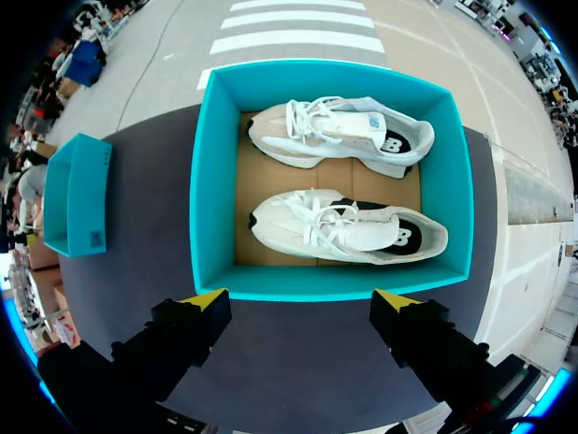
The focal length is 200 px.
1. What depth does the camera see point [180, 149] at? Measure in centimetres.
Point [180, 149] sits 35.2 cm from the camera.
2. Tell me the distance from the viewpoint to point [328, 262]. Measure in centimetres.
The camera is separated from point [328, 262] by 32.8 cm.
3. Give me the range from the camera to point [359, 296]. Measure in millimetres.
The estimated depth of point [359, 296] from the camera is 196 mm.
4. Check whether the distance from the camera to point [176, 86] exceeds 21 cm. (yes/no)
yes
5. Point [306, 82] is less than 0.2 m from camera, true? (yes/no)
no
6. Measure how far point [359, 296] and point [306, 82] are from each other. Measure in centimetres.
A string stretched from point [359, 296] to point [306, 82] would measure 29.9 cm.
